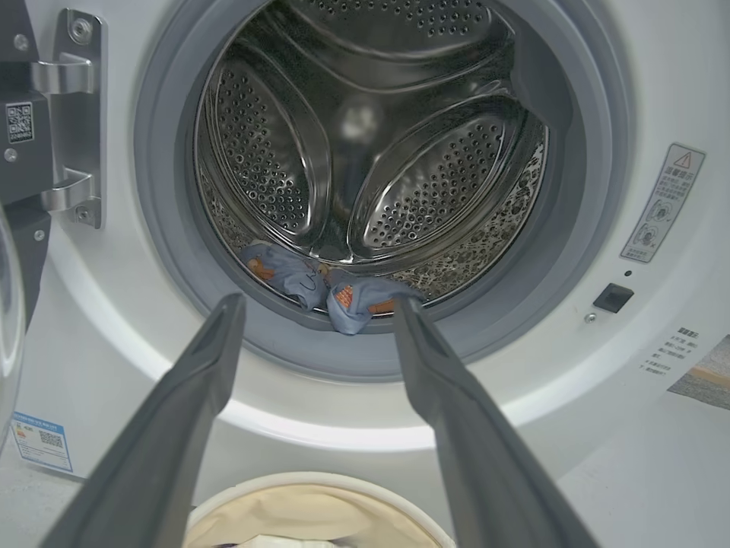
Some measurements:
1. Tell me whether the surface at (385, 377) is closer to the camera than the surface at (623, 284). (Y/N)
N.
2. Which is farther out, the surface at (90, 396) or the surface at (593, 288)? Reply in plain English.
I think the surface at (90, 396).
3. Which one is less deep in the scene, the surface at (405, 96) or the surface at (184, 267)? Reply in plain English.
The surface at (184, 267) is the nearer one.
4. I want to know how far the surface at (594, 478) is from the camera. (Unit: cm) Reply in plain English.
That's 79.9 cm.
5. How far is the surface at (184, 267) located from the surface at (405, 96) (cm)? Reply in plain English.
About 40.4 cm apart.
